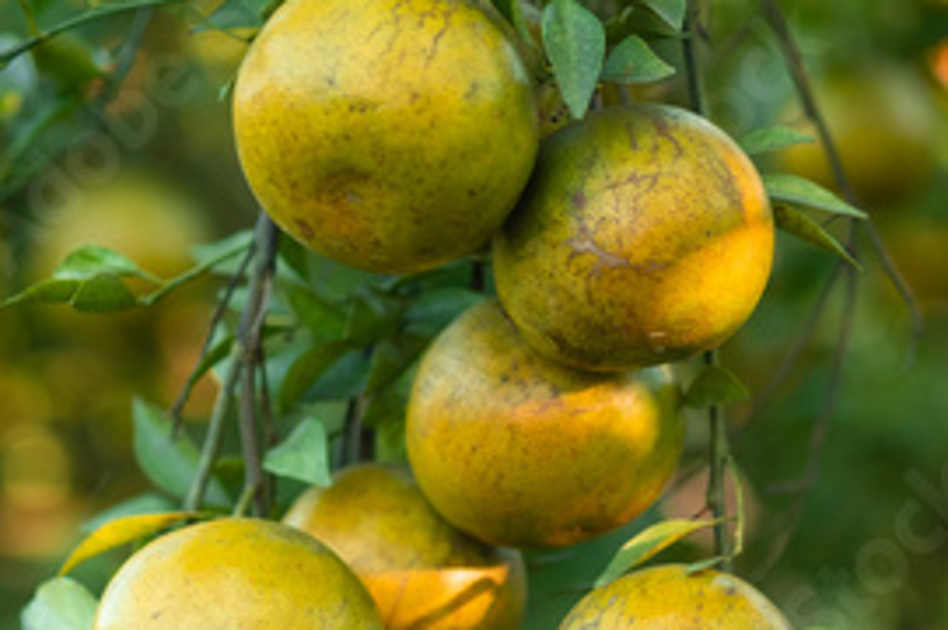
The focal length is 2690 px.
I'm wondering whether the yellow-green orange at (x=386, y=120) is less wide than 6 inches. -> yes
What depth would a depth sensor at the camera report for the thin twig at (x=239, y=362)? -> 25.8 inches
